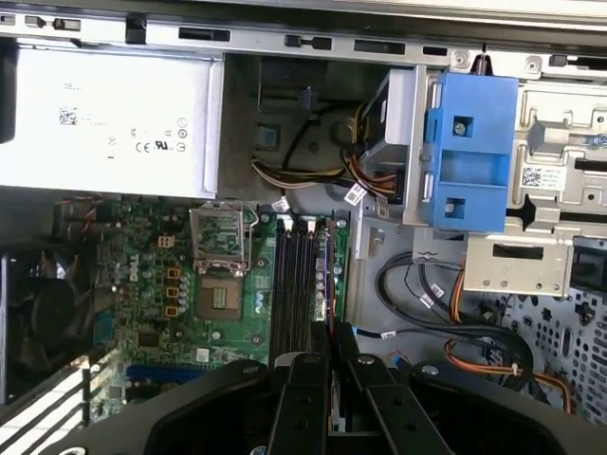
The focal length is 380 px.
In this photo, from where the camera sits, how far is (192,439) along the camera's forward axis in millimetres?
92

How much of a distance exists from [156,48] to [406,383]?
8.00 inches

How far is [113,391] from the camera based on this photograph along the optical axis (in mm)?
368

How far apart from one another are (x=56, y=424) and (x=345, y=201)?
1.079 ft

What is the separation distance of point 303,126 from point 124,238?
20.1 centimetres

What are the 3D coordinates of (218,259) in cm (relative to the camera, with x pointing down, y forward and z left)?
(2.6, 35.1, 8.0)

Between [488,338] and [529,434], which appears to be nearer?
[529,434]

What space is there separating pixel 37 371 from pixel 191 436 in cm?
22.2

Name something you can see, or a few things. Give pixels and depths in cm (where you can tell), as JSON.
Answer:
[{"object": "CPU socket", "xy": [220, 276], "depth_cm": 35.8}, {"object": "blue bracket", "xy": [469, 152], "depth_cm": 19.8}, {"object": "ram", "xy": [331, 275]}]

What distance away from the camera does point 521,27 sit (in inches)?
7.45

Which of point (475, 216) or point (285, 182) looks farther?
point (285, 182)

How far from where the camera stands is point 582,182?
20.8 centimetres

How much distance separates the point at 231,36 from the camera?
7.71 inches

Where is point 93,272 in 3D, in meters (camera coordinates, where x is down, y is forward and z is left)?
(0.034, 0.309, 0.175)

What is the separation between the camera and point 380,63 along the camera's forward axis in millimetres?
200

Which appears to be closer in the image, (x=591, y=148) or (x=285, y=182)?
(x=591, y=148)

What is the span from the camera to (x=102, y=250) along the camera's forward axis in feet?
1.173

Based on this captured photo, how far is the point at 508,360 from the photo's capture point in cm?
31.7
